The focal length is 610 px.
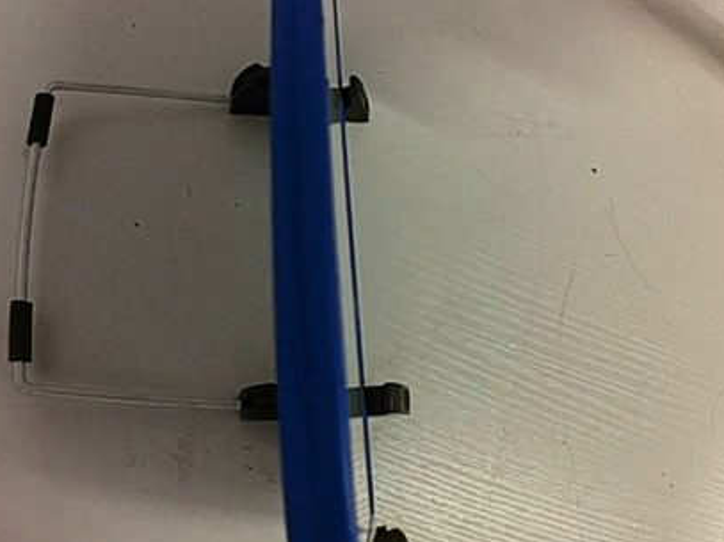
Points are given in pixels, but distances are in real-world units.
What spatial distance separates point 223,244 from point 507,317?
148 mm

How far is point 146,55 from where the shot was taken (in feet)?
1.002

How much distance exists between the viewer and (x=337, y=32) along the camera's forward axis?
344mm

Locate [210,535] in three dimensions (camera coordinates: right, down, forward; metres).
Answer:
(-0.064, 0.112, 0.235)

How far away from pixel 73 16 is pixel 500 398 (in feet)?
1.037

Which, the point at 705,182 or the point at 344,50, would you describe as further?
the point at 705,182

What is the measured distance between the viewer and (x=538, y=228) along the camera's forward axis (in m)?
0.332

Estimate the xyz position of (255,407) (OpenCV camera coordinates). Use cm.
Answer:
(-4.5, 5.8, 24.8)

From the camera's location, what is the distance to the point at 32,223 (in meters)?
0.259

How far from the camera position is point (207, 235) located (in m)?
0.281

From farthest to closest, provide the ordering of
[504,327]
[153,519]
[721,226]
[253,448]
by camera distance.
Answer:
[721,226] → [504,327] → [253,448] → [153,519]

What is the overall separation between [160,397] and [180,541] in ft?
0.206

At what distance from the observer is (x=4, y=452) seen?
0.222 meters

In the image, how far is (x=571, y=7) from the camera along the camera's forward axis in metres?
0.415

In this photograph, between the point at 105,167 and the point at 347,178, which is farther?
the point at 347,178

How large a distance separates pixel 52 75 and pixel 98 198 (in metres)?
0.083

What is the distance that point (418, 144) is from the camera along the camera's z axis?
33.0cm

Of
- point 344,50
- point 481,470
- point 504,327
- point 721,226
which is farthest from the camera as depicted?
point 721,226

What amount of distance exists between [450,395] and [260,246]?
0.116 m

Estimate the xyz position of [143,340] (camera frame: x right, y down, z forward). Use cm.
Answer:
(-9.7, 3.1, 25.6)

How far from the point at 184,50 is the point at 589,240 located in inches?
10.14

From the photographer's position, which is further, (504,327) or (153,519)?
(504,327)

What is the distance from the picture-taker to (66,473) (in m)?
0.227
